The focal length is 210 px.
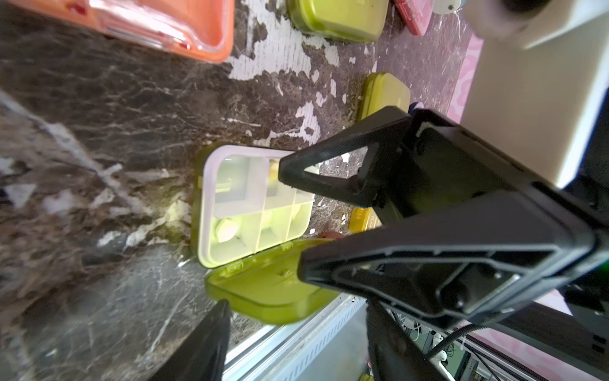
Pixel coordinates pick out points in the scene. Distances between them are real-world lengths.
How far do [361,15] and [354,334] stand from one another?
1.695ft

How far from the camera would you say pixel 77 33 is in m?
0.071

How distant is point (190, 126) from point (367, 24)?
0.140 m

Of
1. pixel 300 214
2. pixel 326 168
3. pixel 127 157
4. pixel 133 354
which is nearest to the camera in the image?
pixel 127 157

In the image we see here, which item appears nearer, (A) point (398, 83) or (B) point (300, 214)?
(B) point (300, 214)

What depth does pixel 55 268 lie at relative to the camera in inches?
3.28

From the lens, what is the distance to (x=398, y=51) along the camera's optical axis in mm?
255

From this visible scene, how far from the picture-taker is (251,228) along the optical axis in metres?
0.130

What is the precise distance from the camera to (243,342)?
186 millimetres

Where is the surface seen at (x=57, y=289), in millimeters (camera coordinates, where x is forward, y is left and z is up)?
(85, 96, -37)

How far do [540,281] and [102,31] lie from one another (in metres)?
0.169

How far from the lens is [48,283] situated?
0.271 feet

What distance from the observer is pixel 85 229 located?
8.7 cm

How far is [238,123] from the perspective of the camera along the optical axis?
0.125 metres

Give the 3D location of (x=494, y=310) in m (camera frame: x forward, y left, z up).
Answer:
(0.093, -0.087, -0.049)

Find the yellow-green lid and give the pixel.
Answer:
[263, 287]

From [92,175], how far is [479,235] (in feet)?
0.464

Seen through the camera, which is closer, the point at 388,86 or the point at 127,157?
the point at 127,157
